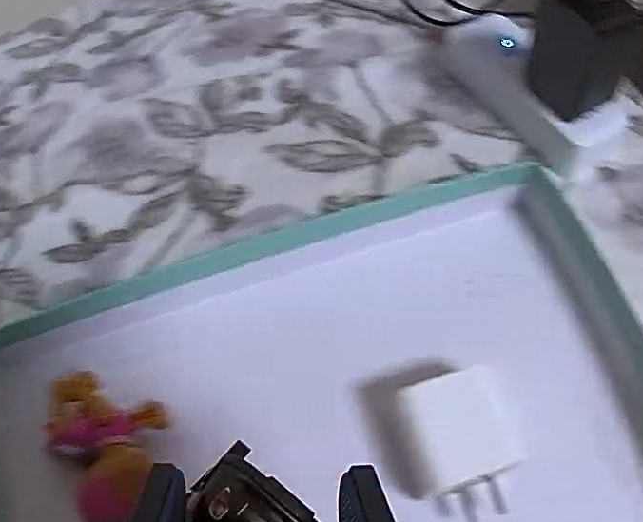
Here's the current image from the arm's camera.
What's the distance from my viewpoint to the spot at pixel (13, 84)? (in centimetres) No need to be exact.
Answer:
41
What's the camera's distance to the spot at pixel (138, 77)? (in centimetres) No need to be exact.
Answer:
39
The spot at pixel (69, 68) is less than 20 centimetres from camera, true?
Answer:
no
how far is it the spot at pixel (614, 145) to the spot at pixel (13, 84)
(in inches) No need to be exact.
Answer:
17
